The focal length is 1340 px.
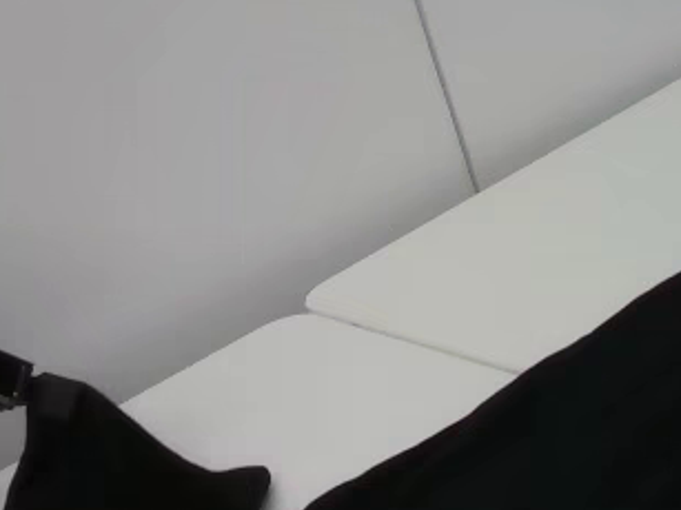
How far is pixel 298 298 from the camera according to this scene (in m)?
0.94

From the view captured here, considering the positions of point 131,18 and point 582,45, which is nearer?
point 131,18

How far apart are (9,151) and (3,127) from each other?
0.01m

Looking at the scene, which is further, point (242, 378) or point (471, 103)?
point (471, 103)

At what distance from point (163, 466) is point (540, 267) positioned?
0.893 feet

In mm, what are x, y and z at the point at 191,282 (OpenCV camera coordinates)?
(-98, 18, 896)

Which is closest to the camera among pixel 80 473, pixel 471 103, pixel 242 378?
pixel 80 473

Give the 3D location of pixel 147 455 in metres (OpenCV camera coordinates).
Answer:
(-0.089, 0.093, 0.636)

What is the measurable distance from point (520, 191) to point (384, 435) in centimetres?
31.9

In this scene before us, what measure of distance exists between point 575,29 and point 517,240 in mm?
238

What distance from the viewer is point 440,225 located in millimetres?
927

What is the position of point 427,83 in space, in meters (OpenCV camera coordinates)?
(0.062, -0.123, 0.952)

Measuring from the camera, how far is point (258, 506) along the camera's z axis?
0.64 meters

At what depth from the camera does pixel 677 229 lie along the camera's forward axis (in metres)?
0.78

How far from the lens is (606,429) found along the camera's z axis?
59.5 centimetres

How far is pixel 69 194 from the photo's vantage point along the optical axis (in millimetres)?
845

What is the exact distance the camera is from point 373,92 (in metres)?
0.93

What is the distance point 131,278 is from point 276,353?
123 mm

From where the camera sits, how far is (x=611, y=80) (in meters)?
1.03

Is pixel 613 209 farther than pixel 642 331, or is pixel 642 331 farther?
pixel 613 209

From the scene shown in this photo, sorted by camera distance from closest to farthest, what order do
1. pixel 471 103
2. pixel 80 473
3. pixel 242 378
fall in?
pixel 80 473, pixel 242 378, pixel 471 103

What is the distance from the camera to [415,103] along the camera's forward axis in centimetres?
95.2

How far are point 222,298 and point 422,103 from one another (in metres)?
0.20
